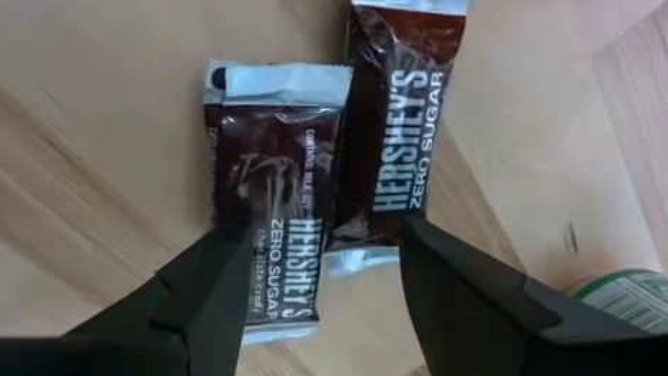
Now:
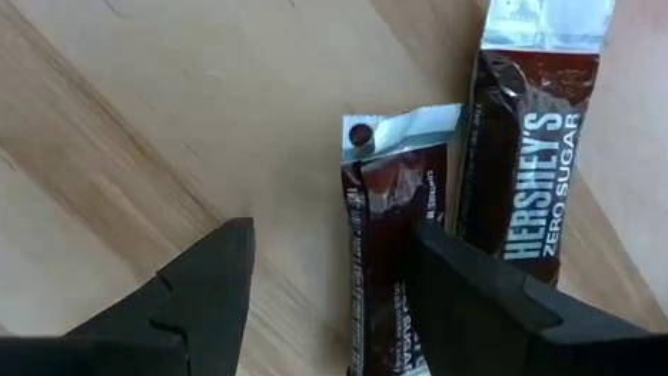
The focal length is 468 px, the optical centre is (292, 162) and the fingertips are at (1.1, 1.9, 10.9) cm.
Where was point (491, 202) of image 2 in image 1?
[359, 155]
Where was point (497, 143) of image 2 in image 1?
[365, 98]
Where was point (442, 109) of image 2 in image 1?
[324, 69]
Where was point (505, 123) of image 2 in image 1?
[375, 79]
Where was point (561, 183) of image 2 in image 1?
[426, 139]
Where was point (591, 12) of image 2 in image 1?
out of view
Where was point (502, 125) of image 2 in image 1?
[372, 81]
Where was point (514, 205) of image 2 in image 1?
[382, 159]
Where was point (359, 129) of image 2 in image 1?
[222, 71]
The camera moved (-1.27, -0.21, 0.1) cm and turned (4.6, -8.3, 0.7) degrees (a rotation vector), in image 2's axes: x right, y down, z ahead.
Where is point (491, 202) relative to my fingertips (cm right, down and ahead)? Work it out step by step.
Same point in image 1: (359, 155)
Lens distortion: small
With the camera's turn undone = (359, 155) rotated by (-4.6, 8.3, -0.7) degrees = (431, 192)
Parallax in x = 431 − 491 = -60 px
Pixels from centre = 431 − 292 = 139 px
Depth = (focal length × move right − pixels from centre × move ahead) / parallax = (468 × (-1.27) − 139 × 0.1) / (-60) = (-594.36 − 13.9) / (-60) = -608.26 / (-60) = 10.1 cm
Right of the camera = (x − centre x) × depth / focal length = (491 − 292) × 10.1 / 468 = 4.3 cm
Down from the camera = (y − centre y) × depth / focal length = (202 − 162) × 10.1 / 468 = 0.9 cm
Offset = (right, down, depth) − fingertips = (4.3, 0.9, 10.1) − (1.1, 1.9, 10.9) = (3.2, -1.0, -0.8) cm
Between the fingers? maybe
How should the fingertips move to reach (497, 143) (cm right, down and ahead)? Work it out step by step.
Same point in image 1: (365, 98)
Lens distortion: small
With the camera's turn undone = (365, 98) rotated by (-4.6, 8.3, -0.7) degrees = (435, 133)
Parallax in x = 435 − 497 = -62 px
Pixels from centre = 435 − 292 = 143 px
Depth = (focal length × move right − pixels from centre × move ahead) / parallax = (468 × (-1.27) − 143 × 0.1) / (-62) = (-594.36 − 14.3) / (-62) = -608.66 / (-62) = 9.8 cm
Right of the camera = (x − centre x) × depth / focal length = (497 − 292) × 9.8 / 468 = 4.3 cm
Down from the camera = (y − centre y) × depth / focal length = (143 − 162) × 9.8 / 468 = -0.4 cm
Offset = (right, down, depth) − fingertips = (4.3, -0.4, 9.8) − (1.1, 1.9, 10.9) = (3.2, -2.3, -1.1) cm
Between the fingers? no
